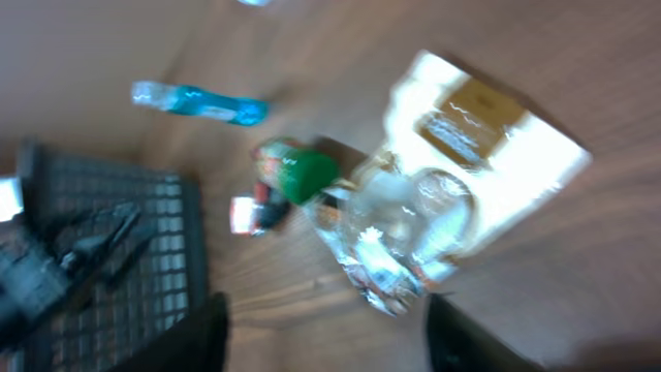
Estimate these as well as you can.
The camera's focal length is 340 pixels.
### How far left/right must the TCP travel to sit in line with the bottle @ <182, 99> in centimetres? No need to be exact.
Approximately 20 cm to the left.

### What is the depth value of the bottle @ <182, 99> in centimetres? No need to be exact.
Looks like 45 cm.

